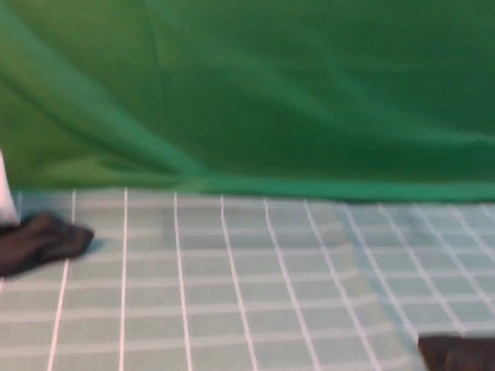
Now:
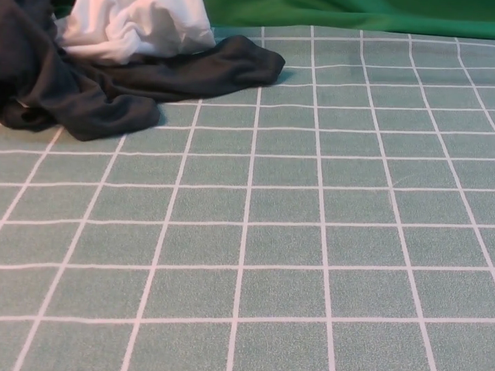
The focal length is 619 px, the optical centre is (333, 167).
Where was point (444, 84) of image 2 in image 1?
[251, 251]
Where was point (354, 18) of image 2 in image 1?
[169, 180]
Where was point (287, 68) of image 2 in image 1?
[97, 238]
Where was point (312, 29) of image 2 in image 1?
[126, 193]
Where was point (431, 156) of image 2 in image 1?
[233, 339]
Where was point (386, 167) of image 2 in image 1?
[188, 354]
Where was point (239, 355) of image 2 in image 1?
out of view
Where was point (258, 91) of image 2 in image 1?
[65, 267]
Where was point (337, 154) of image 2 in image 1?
[141, 343]
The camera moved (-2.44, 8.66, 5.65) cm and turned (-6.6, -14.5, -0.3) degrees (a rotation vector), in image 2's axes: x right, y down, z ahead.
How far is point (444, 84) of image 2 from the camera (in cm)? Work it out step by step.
Match in image 1: (251, 251)
Lens distortion: small
With the camera's turn undone = (251, 251) rotated by (6.6, 14.5, 0.3) degrees = (408, 179)
Shift in y = 179 − 84 = 95 px
Pixels from centre = 179 − 167 = 12 px
Depth = (focal length × move down − pixels from centre × move ahead) ÷ shift = (619 × 8.66 − 12 × 5.65) ÷ 95 = (5360.54 − 67.8) ÷ 95 = 5292.74 ÷ 95 = 55.7 cm
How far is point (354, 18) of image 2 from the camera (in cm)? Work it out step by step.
Match in image 1: (169, 180)
Lens distortion: small
With the camera's turn undone = (169, 180) rotated by (6.6, 14.5, 0.3) degrees = (329, 108)
Shift in y = 108 − 18 = 90 px
Pixels from centre = 108 − 167 = -59 px
Depth = (focal length × move down − pixels from centre × move ahead) ÷ shift = (619 × 8.66 − (-59) × 5.65) ÷ 90 = (5360.54 − (-333.35)) ÷ 90 = 5693.89 ÷ 90 = 63.3 cm
